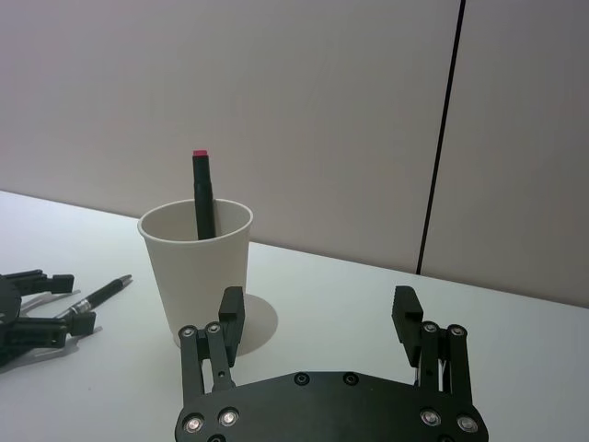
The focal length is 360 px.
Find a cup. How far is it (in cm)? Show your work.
Location: (195, 271)
Edge pixels: (156, 280), (247, 251)
Size in pixels = sqrt((247 - 156)^2 + (280 - 251)^2) = 96 px
True size ≈ 7.3 cm
Distance = focal length * true size / size in pixels = 360 * 7.3 / 96 = 27.4 cm
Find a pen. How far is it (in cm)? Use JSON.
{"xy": [203, 188], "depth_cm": 31.1}
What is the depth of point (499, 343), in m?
0.325
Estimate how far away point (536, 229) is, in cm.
36.8
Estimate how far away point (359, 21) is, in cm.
35.4
